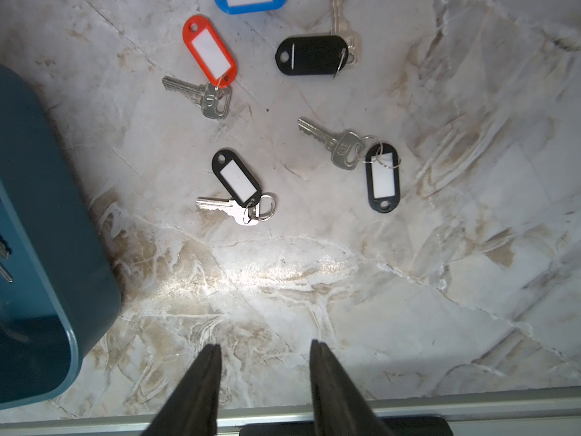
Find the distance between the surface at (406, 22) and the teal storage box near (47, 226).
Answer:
268 millimeters
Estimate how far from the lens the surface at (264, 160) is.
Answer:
187 millimeters
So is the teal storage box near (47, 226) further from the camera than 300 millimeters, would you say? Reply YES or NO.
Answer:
NO
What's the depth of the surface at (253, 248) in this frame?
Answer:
204 millimeters
